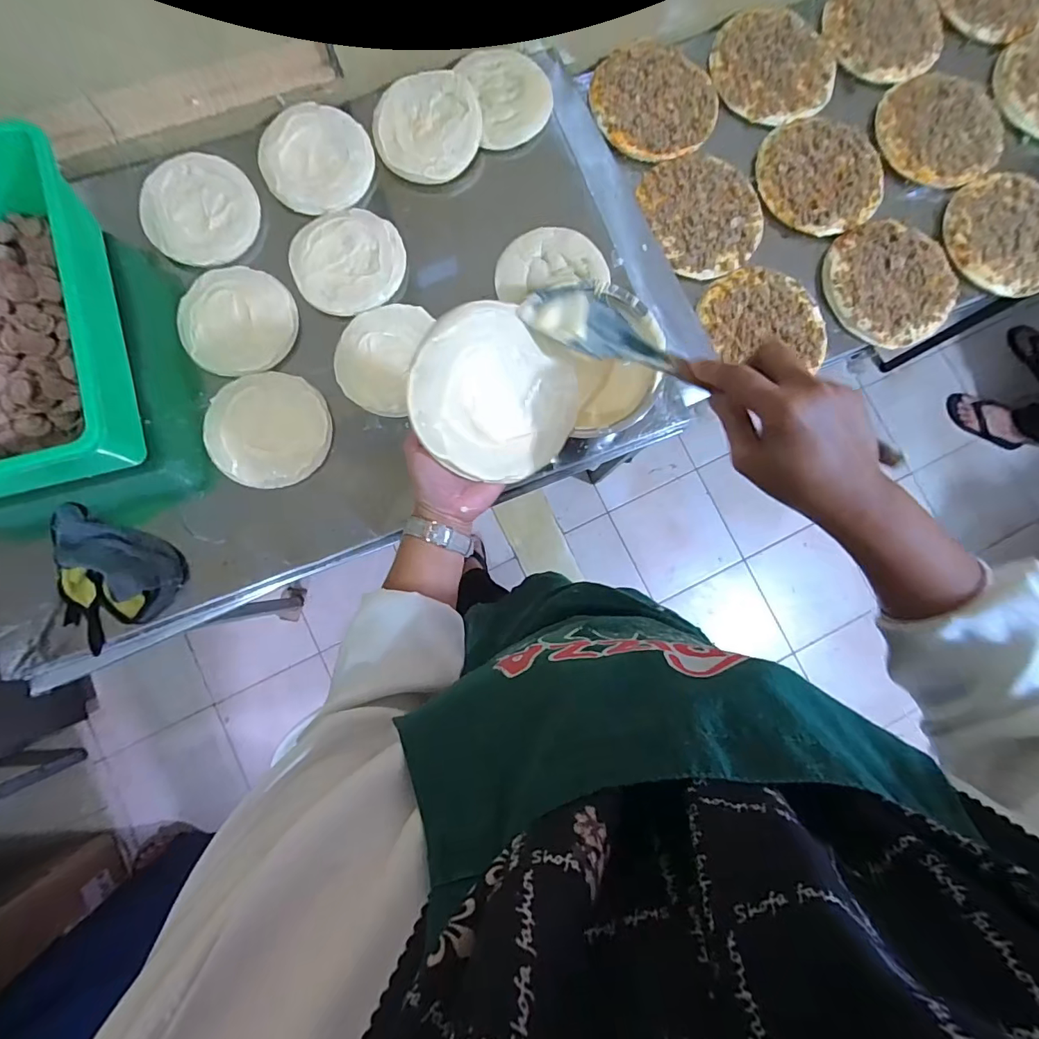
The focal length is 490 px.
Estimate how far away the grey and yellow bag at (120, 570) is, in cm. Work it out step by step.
Endpoints: (94, 517), (95, 656)
Real size ≈ 16.3 cm
Size in pixels = √((95 - 94)² + (656 - 517)²) = 139 px
Distance from the camera = focal length × real size / size in pixels = 490 × 16.3 / 139 = 57.5 cm
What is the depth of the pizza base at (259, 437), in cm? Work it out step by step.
Endpoints: (202, 430), (332, 430)
Real size ≈ 16.6 cm
Size in pixels = 332 - 202 = 130 px
Distance from the camera = focal length × real size / size in pixels = 490 × 16.6 / 130 = 62.6 cm
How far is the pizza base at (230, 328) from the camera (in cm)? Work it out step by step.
Endpoints: (176, 321), (298, 321)
Real size ≈ 16.0 cm
Size in pixels = 298 - 176 = 122 px
Distance from the camera = focal length × real size / size in pixels = 490 × 16.0 / 122 = 64.3 cm
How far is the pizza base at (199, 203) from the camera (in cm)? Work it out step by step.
Endpoints: (138, 210), (261, 210)
Real size ≈ 16.7 cm
Size in pixels = 261 - 138 = 123 px
Distance from the camera = focal length × real size / size in pixels = 490 × 16.7 / 123 = 66.5 cm
